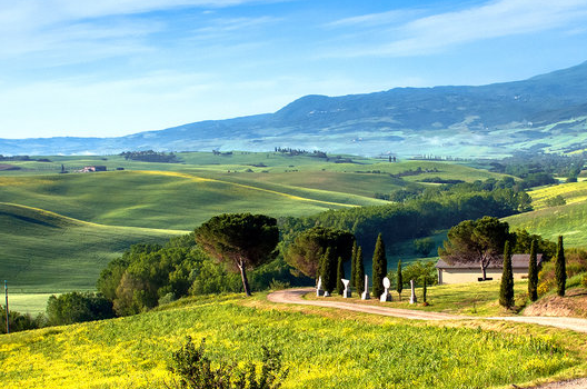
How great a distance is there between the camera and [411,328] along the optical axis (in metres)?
40.8

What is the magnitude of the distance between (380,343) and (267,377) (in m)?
17.8

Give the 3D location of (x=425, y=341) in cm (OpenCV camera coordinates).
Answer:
(688, 773, 3545)

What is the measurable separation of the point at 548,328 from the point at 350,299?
106 ft

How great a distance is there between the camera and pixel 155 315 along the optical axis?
2542 inches

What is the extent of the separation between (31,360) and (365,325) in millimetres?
23407

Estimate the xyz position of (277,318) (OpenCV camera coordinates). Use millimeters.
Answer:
(-1179, 9554, 53304)

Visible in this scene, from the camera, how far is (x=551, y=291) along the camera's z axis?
49225mm

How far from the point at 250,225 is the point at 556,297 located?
41892 millimetres

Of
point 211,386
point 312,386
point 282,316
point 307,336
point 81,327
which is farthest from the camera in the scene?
point 81,327

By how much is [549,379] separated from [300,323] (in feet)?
90.5

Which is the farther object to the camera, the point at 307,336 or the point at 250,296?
the point at 250,296

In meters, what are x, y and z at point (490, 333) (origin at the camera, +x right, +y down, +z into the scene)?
(10.19, 7.22, 34.65)

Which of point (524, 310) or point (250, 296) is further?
point (250, 296)

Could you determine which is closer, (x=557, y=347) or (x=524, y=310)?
(x=557, y=347)

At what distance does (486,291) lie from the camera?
61570 millimetres

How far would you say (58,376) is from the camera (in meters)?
42.8

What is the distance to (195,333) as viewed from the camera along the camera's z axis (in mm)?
52677

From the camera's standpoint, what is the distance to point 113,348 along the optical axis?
50505 millimetres

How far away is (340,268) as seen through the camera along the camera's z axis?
76.4 meters

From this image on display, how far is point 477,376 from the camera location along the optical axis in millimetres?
25433

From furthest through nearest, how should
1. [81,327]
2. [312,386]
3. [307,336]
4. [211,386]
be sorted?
[81,327] → [307,336] → [312,386] → [211,386]

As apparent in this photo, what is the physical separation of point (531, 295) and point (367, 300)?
1875 centimetres
